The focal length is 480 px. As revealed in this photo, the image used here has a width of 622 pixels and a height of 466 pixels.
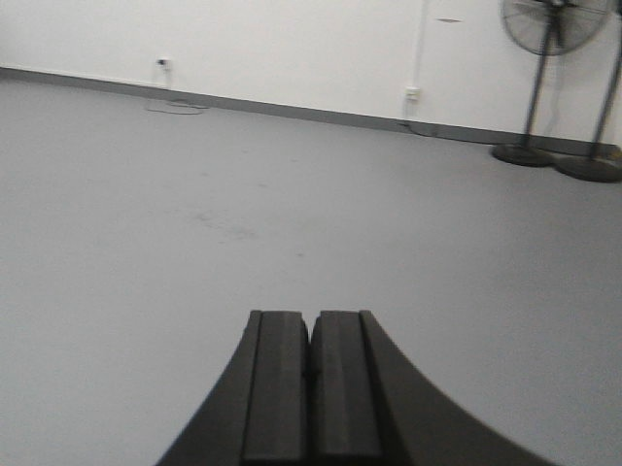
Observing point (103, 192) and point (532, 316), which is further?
point (103, 192)

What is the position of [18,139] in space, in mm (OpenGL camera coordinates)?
(-1833, 484, -3096)

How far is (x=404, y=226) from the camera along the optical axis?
2188 millimetres

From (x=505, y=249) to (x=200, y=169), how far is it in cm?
165.0

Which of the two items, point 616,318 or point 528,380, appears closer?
point 528,380

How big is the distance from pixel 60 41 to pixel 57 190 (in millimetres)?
2411

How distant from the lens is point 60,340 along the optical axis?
56.61 inches

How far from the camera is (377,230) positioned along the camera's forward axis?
7.048 ft

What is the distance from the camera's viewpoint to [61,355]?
4.528 ft

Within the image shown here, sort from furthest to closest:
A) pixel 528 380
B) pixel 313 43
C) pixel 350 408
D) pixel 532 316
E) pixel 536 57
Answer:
pixel 313 43, pixel 536 57, pixel 532 316, pixel 528 380, pixel 350 408

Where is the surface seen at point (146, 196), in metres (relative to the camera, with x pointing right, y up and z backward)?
(-0.795, 0.093, -2.382)

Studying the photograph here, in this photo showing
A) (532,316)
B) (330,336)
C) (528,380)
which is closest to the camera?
(330,336)

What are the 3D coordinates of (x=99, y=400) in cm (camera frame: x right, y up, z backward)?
(-53.1, -47.4, -124.3)

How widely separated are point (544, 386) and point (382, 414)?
1455mm

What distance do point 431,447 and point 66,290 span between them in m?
1.80

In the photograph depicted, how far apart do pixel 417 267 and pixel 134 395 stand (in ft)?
3.62

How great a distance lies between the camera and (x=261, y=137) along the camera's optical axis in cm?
333.3

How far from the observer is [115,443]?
3.709 ft

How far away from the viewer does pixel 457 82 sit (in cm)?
330.4

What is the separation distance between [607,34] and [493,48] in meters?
0.64

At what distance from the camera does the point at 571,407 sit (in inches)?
50.22

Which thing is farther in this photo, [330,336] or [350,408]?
[330,336]

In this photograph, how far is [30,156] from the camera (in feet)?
9.25
